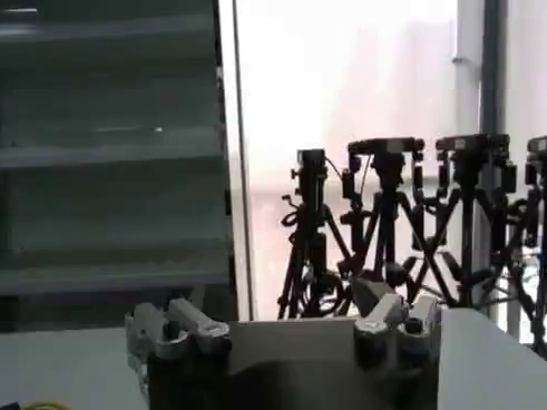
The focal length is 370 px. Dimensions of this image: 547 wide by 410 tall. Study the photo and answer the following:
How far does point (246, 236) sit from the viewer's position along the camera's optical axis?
1465 mm

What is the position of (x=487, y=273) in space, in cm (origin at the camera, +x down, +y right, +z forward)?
(21.9, 68.2, 116.9)

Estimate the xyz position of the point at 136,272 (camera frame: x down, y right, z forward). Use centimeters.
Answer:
(19.9, -40.6, 108.3)

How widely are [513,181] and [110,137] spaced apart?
1371 mm

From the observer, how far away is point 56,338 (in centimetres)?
54.7

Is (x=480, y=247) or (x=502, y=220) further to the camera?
(x=480, y=247)

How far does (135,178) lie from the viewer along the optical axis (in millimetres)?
1384

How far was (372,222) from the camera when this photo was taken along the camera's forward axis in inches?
47.72

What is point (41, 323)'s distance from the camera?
4.616ft

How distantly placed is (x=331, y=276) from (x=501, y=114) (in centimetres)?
112.8

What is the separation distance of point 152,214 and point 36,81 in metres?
0.656

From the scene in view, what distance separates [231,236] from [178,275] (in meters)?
0.227

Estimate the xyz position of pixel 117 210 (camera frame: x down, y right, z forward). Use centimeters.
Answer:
(2.0, -59.3, 139.4)

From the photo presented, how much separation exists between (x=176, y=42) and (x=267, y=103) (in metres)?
0.506

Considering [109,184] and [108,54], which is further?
[109,184]

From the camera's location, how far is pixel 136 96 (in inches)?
54.62

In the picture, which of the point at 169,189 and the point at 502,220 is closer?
the point at 502,220

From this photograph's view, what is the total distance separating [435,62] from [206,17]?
105.1cm

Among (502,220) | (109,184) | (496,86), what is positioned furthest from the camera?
(496,86)

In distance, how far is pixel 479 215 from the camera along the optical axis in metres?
1.231

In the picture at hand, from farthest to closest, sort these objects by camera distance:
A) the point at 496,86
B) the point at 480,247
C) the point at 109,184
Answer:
the point at 496,86 > the point at 109,184 > the point at 480,247

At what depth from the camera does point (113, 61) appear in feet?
4.234

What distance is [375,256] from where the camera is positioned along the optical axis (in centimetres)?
120.7
